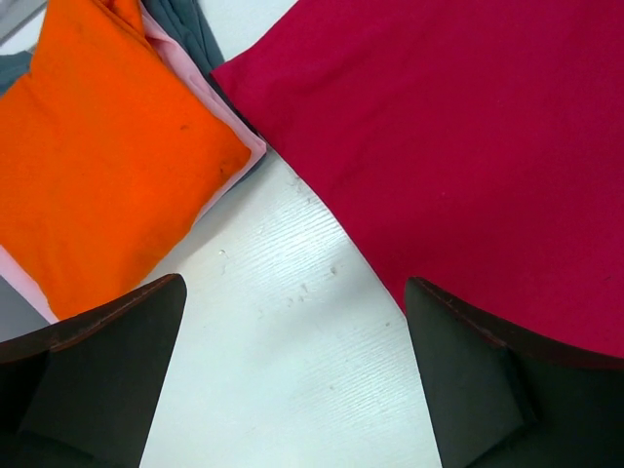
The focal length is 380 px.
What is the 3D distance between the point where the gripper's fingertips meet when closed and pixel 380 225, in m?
0.177

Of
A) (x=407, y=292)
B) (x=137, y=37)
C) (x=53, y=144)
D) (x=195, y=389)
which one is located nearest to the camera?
(x=407, y=292)

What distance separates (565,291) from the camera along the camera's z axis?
283mm

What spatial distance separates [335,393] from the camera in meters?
0.329

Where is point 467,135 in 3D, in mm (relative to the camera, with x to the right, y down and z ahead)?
(123, -81, 293)

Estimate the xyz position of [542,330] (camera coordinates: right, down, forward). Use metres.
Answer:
(0.179, 0.069, 0.288)

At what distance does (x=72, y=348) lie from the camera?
81 millimetres

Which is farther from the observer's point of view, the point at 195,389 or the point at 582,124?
the point at 195,389

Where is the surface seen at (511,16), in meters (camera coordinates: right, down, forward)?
(0.152, -0.167, 0.281)

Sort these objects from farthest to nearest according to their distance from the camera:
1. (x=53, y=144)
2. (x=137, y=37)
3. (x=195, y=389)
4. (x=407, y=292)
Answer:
(x=195, y=389)
(x=53, y=144)
(x=137, y=37)
(x=407, y=292)

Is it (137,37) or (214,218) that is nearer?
(137,37)

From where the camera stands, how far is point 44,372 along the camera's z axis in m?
0.072

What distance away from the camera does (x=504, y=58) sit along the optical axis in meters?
0.283

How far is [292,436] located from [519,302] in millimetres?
224

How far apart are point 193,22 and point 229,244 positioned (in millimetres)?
198

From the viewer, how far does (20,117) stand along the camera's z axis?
0.303m

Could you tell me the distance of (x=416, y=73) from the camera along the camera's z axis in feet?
0.981

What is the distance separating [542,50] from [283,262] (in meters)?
0.258

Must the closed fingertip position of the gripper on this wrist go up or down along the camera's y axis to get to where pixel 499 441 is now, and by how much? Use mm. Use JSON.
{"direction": "down", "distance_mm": 24}

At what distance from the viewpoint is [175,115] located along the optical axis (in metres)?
0.268

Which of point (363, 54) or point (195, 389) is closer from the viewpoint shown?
point (363, 54)

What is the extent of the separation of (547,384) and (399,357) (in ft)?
0.877

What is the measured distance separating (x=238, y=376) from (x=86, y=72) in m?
0.279

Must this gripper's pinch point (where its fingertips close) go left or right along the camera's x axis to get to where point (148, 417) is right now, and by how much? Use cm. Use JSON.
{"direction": "left", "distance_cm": 4.5}

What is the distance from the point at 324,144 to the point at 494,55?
0.476 feet

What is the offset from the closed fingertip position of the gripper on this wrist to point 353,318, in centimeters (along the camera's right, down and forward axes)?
(4.4, 4.9, 17.4)

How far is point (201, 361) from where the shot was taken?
35.8 cm
